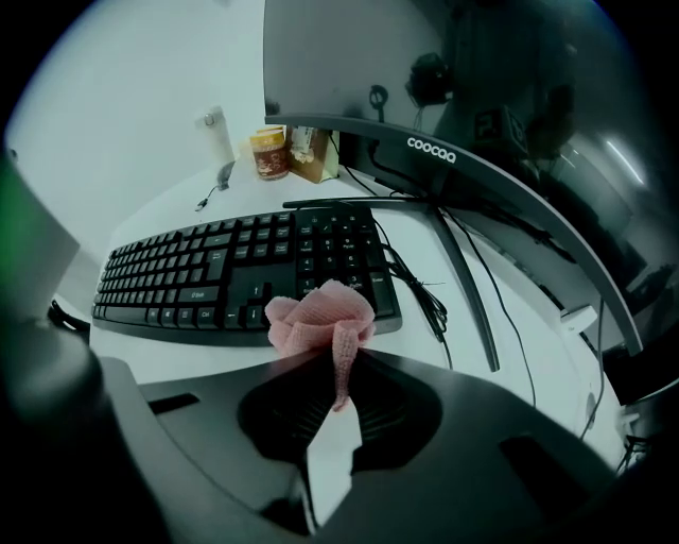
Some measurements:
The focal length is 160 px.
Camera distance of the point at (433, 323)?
5.2 in

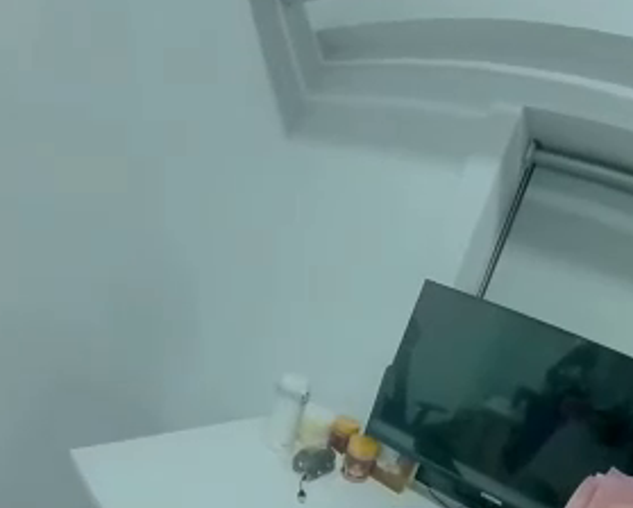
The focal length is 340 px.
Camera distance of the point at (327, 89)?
55.3 in

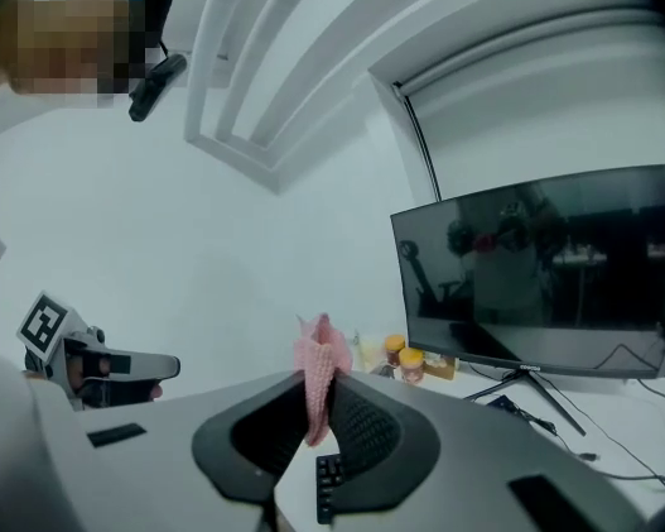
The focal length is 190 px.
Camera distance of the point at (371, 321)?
33.8 in

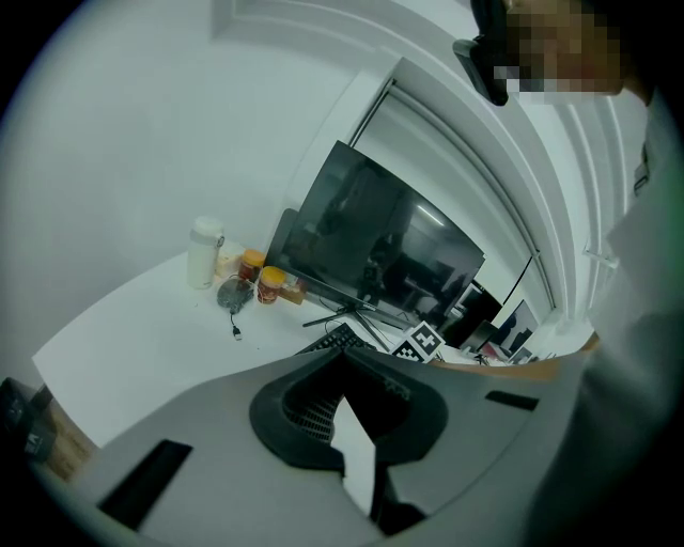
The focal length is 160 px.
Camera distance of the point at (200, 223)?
10.8 in

